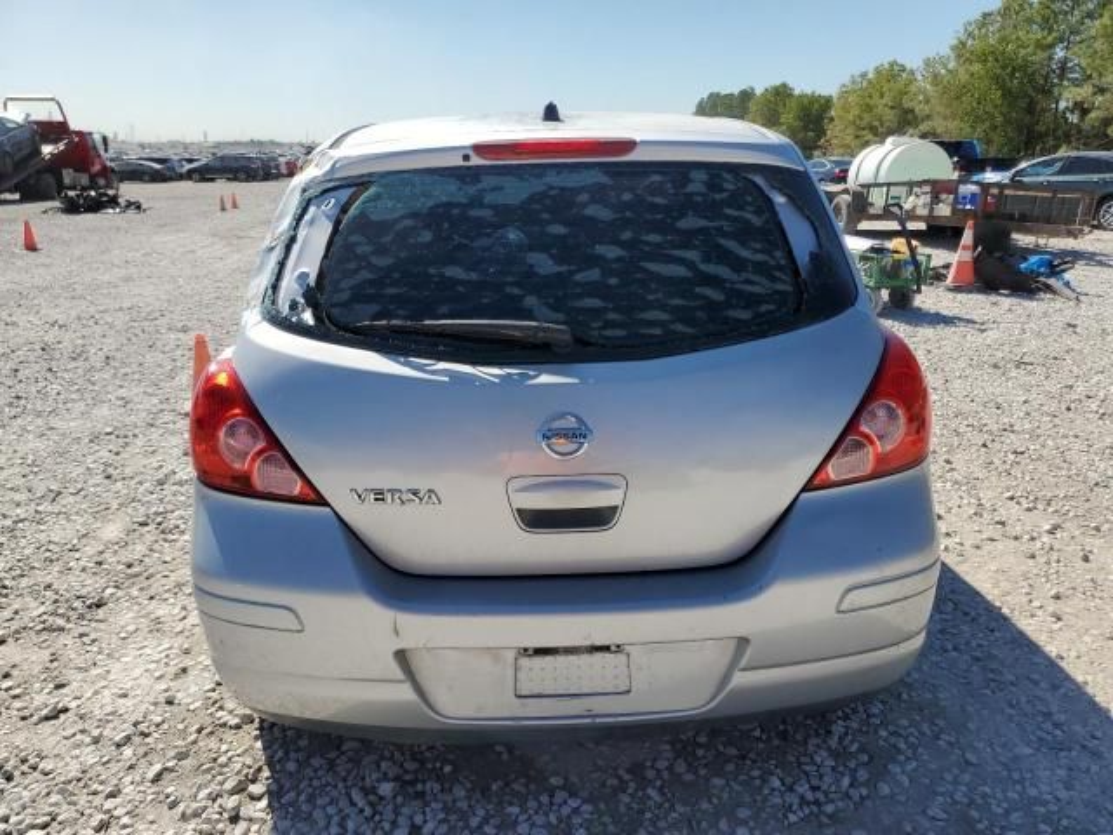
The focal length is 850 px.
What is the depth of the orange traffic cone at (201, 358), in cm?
444.9
